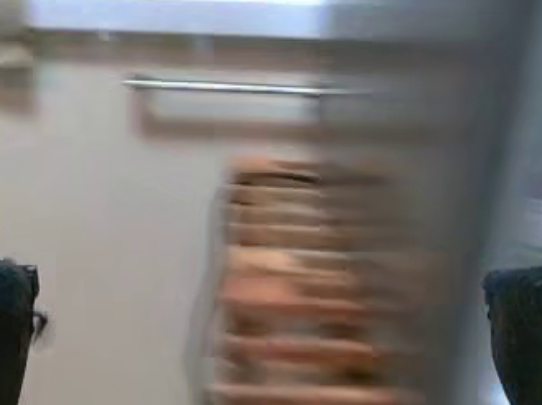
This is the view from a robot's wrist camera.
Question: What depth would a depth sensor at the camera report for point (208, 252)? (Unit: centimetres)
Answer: around 75.1 cm

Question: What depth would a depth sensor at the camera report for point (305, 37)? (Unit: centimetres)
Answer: around 67.1 cm

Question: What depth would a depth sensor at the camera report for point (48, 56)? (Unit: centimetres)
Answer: around 66.0 cm

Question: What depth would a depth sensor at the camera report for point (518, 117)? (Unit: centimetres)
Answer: around 23.7 cm

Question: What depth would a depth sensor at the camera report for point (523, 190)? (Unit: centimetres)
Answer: around 24.5 cm

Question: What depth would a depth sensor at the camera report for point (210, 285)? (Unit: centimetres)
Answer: around 76.7 cm

